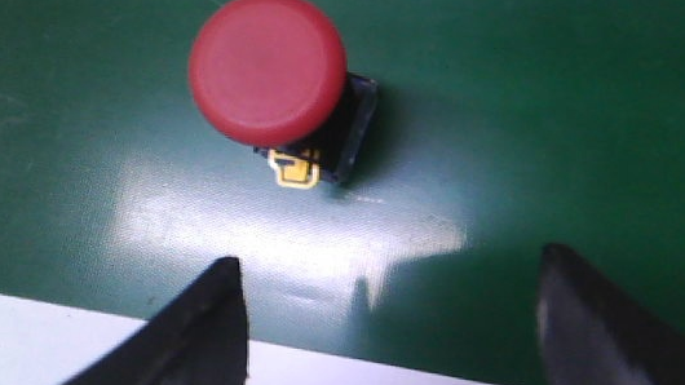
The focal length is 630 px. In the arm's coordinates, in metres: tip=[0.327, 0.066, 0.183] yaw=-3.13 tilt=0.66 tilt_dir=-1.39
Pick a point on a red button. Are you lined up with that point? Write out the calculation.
Red button: at (268, 67)
Where the gripper would land if it went straight down: (435, 306)
Gap right in the image ≈ -0.029 m
Gap up in the image ≈ 0.051 m
Image right, in the arm's axes = (cos(yaw), sin(yaw)) = (cos(-3.13), sin(-3.13)) = (-1.000, -0.012)
Image up, in the arm's axes = (-sin(yaw), cos(yaw)) = (0.012, -1.000)
Move = gap right · image right + gap up · image up = -0.029 · (-1.000, -0.012) + 0.051 · (0.012, -1.000) = (0.030, -0.051) m
Goal = tip + move = (0.327, 0.066) + (0.030, -0.051) = (0.357, 0.015) m
Length of the move = √(0.030² + (-0.051)²) = 0.059 m
Lined up (within 0.02 m)? 0.059 ≥ 0.02, so no
